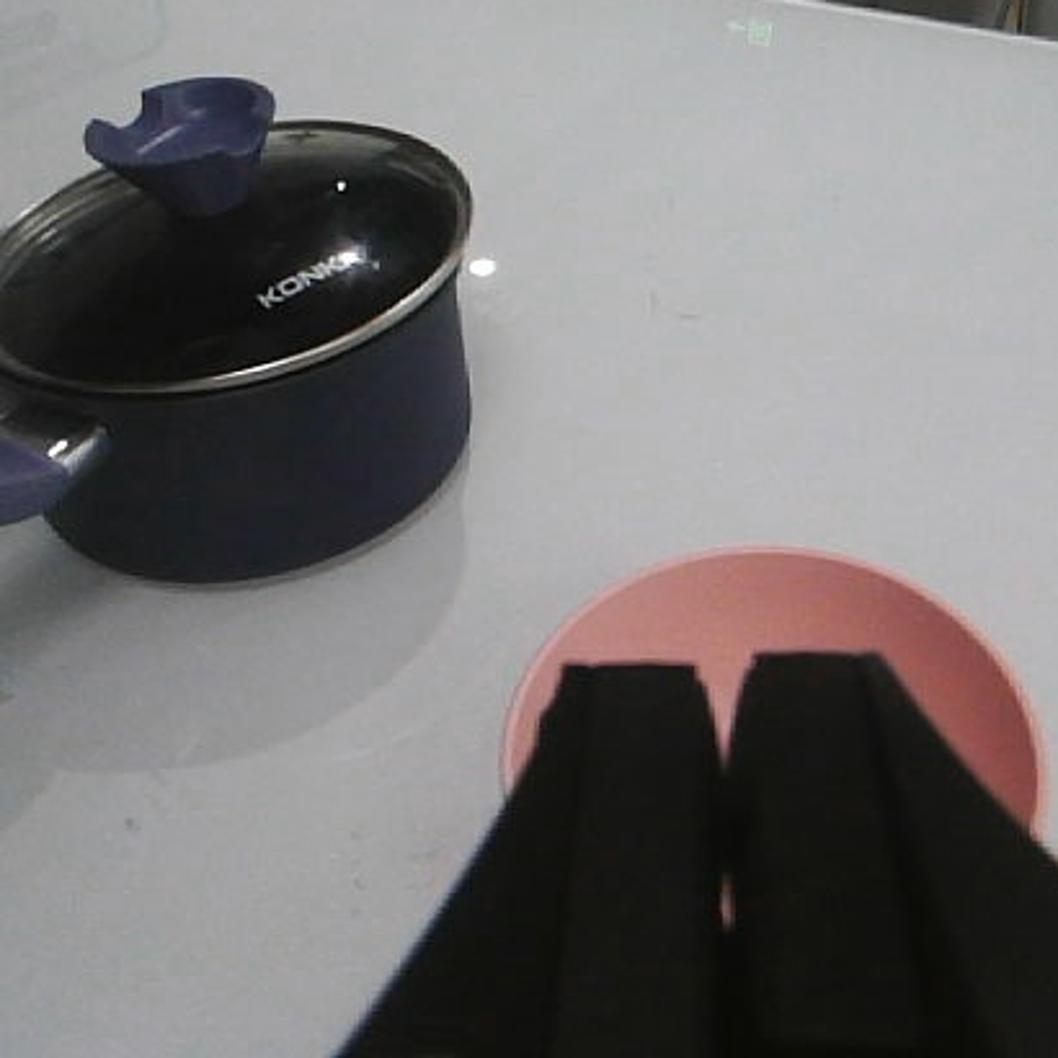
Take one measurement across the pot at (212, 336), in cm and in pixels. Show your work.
Physical size ≈ 17.3 cm
Opposite edges: (153, 577), (225, 79)
Size in the image = √((225 - 153)² + (577 - 79)²) = 503 px
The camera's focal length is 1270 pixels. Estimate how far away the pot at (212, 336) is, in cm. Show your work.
Depth = focal length · physical size / size in the image = 1270 · 17.3 / 503 = 43.7 cm
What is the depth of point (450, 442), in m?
0.469
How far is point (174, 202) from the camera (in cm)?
42.2
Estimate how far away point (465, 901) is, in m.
0.079
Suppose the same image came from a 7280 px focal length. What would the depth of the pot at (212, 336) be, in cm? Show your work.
Depth = focal length · physical size / size in the image = 7280 · 17.3 / 503 = 250.4 cm
